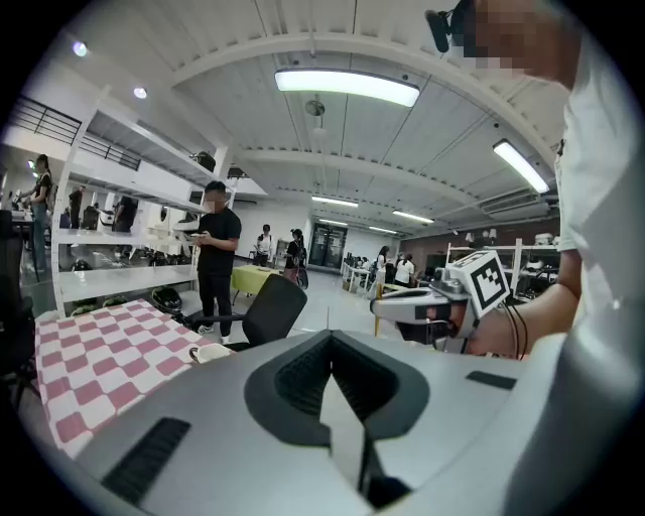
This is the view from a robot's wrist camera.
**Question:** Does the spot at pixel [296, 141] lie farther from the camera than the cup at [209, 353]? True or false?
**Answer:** true

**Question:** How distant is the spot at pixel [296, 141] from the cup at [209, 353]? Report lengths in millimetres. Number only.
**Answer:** 2774

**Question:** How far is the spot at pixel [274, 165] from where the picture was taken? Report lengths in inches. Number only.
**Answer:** 111.4

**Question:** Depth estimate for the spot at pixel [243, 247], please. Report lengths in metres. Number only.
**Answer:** 4.149

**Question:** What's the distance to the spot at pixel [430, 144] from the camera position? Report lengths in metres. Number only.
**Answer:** 1.507

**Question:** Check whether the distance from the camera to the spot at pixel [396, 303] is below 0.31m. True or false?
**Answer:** true

